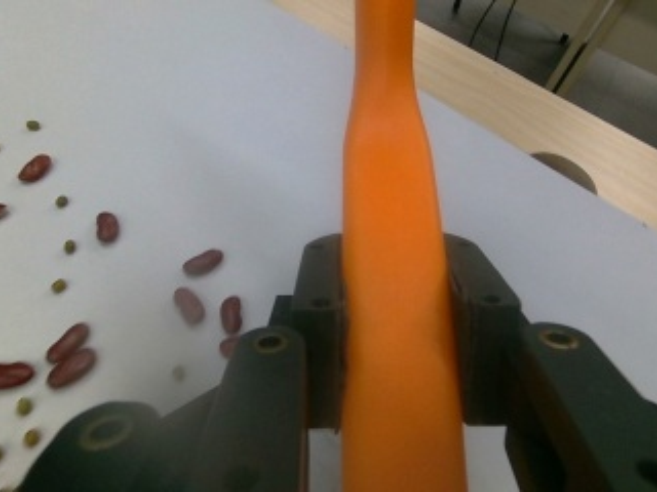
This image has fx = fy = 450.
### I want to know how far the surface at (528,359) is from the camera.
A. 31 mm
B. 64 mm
B

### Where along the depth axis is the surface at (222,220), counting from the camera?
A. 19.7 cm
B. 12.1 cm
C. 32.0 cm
A

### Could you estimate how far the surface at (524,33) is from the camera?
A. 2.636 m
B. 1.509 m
B

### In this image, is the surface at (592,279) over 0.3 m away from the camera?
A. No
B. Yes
A

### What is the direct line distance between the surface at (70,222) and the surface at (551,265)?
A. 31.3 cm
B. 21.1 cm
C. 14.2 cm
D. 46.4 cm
B

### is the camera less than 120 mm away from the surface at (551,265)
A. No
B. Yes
A

